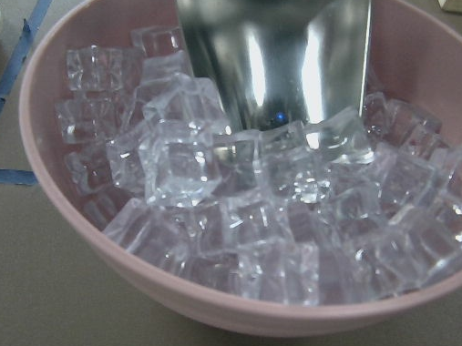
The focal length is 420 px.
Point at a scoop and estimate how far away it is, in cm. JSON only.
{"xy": [276, 28], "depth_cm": 19.9}
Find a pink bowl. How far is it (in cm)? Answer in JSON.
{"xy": [428, 66], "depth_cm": 21.9}
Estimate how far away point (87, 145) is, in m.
0.186
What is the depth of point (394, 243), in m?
0.157
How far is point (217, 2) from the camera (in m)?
0.195
